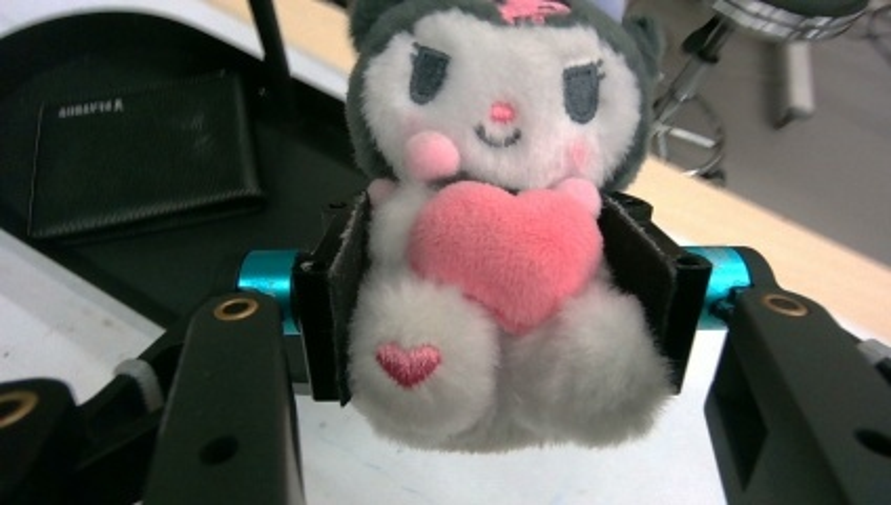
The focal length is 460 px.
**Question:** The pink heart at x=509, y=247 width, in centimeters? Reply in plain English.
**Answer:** The span of the pink heart at x=509, y=247 from edge to edge is 3 cm.

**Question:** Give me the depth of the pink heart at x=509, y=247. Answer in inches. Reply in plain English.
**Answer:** From the viewpoint of this photo, the pink heart at x=509, y=247 is 3 in away.

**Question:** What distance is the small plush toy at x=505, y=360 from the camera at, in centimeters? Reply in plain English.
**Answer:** The distance between the lens and the small plush toy at x=505, y=360 is 9 cm.

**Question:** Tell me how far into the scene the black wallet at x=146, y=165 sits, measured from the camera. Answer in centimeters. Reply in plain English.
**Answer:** Measured from the camera, the black wallet at x=146, y=165 is 25 cm away.

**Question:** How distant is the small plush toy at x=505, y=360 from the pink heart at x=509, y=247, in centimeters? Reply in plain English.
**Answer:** Straight-line distance, the pink heart at x=509, y=247 to the small plush toy at x=505, y=360: 2 cm.

